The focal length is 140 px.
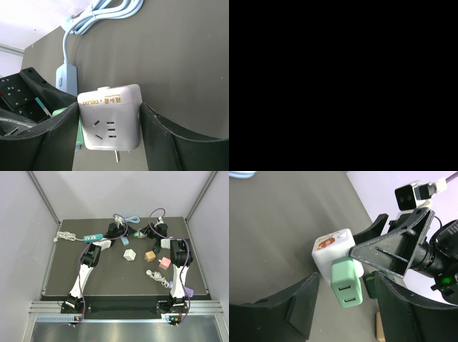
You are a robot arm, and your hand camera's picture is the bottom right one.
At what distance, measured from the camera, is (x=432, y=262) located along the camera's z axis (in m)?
0.242

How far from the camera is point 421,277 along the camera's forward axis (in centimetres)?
65.9

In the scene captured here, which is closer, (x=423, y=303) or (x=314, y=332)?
(x=423, y=303)

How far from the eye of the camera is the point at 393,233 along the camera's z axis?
0.597ft

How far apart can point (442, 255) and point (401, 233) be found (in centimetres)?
12.6

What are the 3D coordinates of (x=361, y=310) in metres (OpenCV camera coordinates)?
(0.032, 0.108, 0.278)

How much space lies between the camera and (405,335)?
71mm

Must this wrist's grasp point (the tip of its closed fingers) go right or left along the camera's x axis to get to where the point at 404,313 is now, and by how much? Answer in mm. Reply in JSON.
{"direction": "right", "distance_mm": 29}

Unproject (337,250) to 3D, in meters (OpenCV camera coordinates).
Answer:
(-0.009, -0.007, 0.171)

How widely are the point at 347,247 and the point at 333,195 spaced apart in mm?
243

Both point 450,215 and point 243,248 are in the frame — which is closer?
point 243,248

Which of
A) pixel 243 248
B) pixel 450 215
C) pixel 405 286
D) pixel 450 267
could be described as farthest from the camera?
pixel 405 286

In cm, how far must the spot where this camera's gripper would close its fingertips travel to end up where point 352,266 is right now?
1.3

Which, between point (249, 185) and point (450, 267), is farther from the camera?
point (450, 267)

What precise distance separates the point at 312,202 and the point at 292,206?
59 mm

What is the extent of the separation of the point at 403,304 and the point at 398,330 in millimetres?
19

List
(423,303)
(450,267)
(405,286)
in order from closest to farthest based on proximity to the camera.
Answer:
(423,303) < (450,267) < (405,286)

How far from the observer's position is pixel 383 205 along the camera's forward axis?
56.3 cm

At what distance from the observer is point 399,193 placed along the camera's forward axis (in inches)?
9.72

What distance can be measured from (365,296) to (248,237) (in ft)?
0.812

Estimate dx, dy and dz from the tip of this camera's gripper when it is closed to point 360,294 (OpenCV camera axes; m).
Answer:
(0.016, 0.024, 0.010)

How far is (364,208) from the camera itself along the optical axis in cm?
53.9

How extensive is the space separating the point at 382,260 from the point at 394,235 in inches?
1.43

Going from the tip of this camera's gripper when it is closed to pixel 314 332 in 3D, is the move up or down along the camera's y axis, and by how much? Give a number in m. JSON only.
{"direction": "down", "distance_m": 0.078}

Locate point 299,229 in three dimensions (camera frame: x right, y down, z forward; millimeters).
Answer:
(-72, -43, 218)

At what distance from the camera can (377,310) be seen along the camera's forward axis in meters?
0.337

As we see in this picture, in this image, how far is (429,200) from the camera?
0.228 metres
